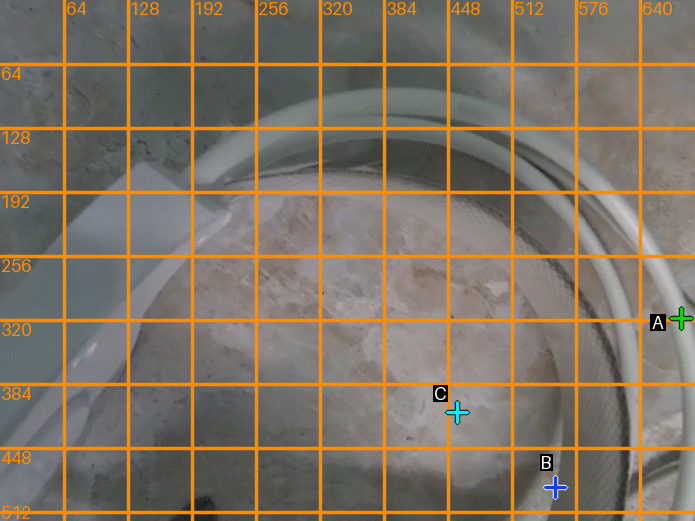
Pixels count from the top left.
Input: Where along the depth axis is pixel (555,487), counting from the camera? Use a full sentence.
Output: The photo places pixel (555,487) at a depth of 17.9 cm.
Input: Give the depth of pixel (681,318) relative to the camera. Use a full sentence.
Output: The range from the camera to pixel (681,318) is 14.9 cm.
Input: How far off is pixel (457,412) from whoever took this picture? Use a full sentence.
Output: The camera sees pixel (457,412) at a depth of 19.5 cm.
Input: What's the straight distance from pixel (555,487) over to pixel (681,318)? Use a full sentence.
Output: The distance of pixel (555,487) from pixel (681,318) is about 6.8 cm.
